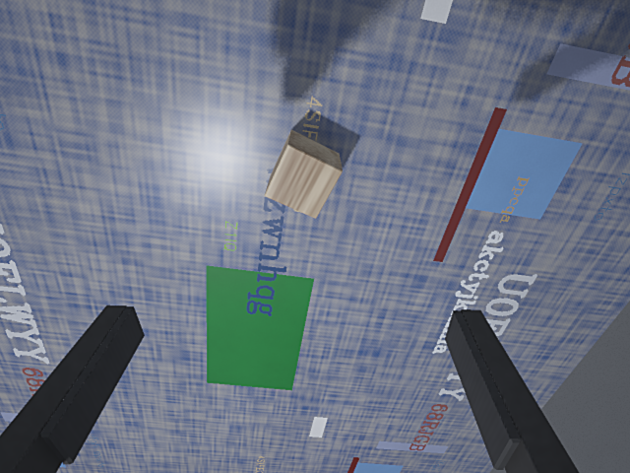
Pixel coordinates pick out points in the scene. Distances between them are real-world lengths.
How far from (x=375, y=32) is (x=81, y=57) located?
148 mm

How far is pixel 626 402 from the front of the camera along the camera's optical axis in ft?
5.382

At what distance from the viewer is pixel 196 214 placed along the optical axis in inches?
8.68

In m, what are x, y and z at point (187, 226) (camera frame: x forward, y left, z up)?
(0.225, 0.083, 0.007)

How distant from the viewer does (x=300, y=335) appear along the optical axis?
0.277 metres

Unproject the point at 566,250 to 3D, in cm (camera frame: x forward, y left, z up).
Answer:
(23.7, -17.4, -1.0)

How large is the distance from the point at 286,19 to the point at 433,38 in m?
0.073

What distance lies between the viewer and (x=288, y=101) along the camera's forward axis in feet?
0.611

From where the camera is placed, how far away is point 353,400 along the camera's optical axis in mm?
321

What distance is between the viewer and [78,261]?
23.9cm

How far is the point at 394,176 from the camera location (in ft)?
0.684

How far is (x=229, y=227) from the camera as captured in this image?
22.5cm

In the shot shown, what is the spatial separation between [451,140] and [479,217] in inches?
2.26

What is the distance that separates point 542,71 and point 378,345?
0.215 m
